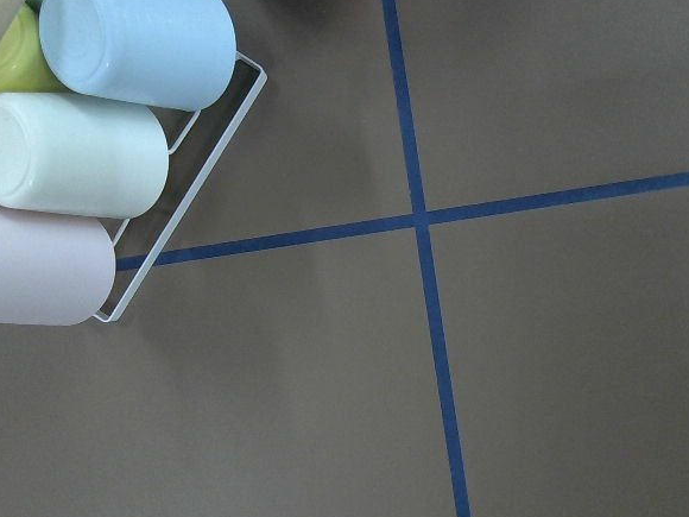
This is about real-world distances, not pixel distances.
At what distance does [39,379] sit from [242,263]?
190mm

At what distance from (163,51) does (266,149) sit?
0.14 metres

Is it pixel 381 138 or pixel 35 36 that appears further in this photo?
pixel 381 138

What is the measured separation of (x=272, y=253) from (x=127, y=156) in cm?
13.8

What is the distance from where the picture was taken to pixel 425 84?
0.41 metres

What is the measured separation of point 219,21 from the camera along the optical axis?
0.32 m

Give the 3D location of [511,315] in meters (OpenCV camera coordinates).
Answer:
(0.121, 0.042, 0.403)

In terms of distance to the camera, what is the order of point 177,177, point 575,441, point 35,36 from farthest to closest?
point 177,177, point 575,441, point 35,36

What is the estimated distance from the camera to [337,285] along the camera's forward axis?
415mm

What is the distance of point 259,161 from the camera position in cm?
42.3

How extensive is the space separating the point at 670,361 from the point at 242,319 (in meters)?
0.31

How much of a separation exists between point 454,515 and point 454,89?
1.026 ft

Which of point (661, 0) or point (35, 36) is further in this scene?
point (661, 0)

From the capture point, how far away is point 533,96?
40.6 centimetres

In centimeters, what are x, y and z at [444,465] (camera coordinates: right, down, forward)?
(7.4, 15.2, 40.4)

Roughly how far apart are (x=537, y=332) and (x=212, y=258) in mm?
249

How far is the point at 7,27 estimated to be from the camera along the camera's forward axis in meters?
0.28

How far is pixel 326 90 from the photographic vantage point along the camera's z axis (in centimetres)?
42.0

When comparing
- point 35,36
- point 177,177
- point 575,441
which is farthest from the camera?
point 177,177

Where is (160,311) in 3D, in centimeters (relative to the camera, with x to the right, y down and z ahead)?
(-14.3, 4.2, 42.7)

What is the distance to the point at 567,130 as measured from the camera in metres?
0.40

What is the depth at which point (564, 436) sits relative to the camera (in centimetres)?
39.7
